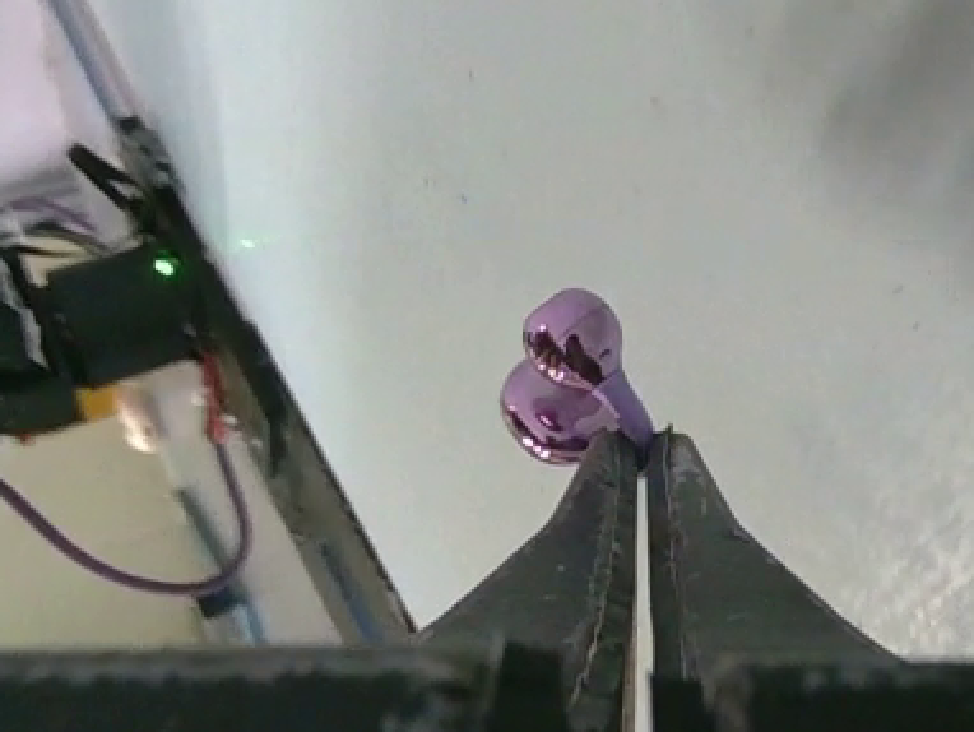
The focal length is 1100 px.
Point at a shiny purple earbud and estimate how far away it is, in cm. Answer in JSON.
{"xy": [572, 399], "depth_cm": 14.5}
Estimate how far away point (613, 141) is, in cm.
19.6
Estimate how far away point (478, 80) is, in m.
0.233
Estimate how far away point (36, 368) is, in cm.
48.2
